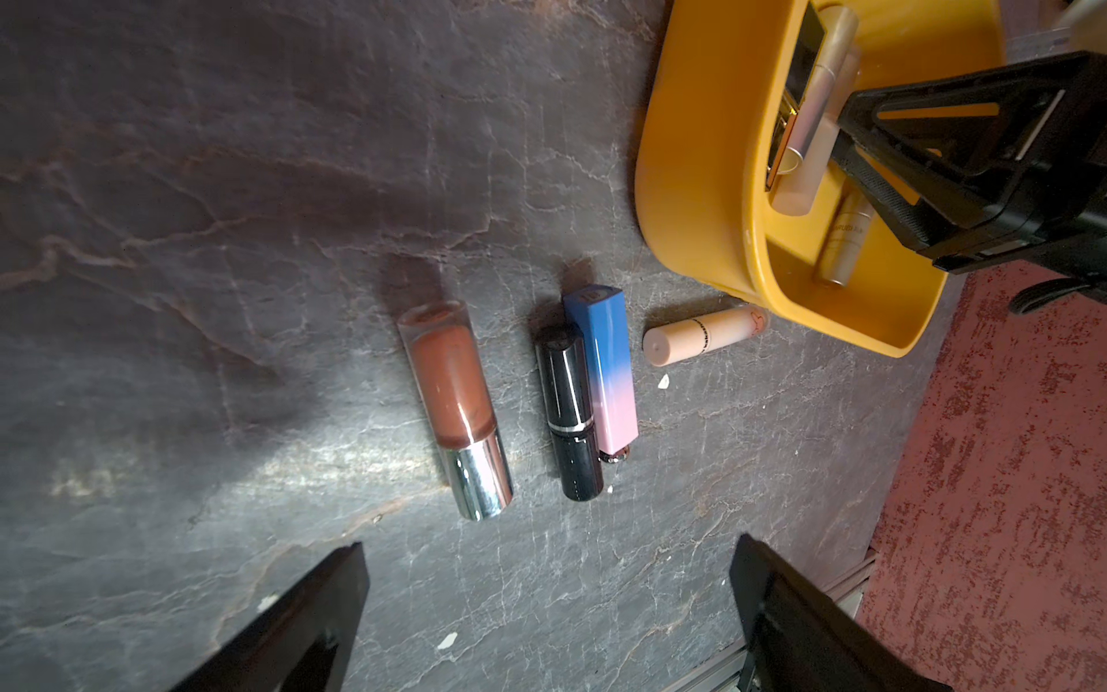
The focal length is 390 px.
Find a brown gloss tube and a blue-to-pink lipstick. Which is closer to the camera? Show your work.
Brown gloss tube: at (456, 401), depth ≈ 12.8 cm
Blue-to-pink lipstick: at (601, 365), depth ≈ 16.2 cm
Comparison: 12.8 < 16.2
Closer to the camera: brown gloss tube
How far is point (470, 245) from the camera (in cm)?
13.9
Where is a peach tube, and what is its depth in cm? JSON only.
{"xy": [701, 332], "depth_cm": 20.0}
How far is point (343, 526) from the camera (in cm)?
13.7
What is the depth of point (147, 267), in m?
0.095
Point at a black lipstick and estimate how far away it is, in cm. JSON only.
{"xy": [569, 413], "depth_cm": 16.0}
